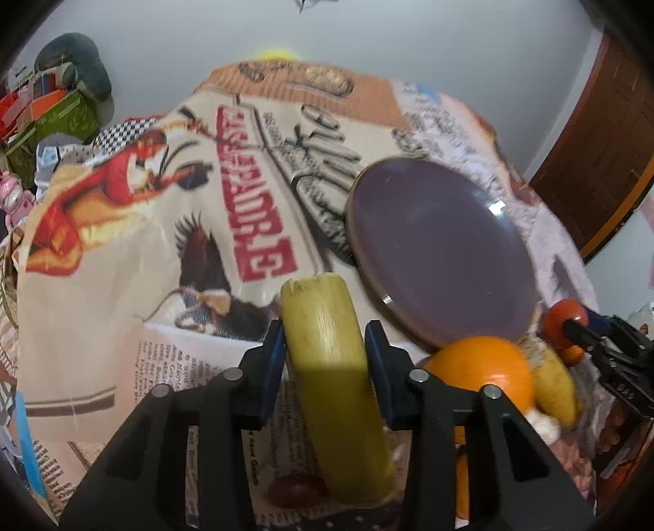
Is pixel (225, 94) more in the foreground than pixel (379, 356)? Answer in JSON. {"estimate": false}
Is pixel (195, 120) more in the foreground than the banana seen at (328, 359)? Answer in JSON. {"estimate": false}
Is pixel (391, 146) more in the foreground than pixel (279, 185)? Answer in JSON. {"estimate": false}
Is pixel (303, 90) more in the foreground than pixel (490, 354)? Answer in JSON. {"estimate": false}
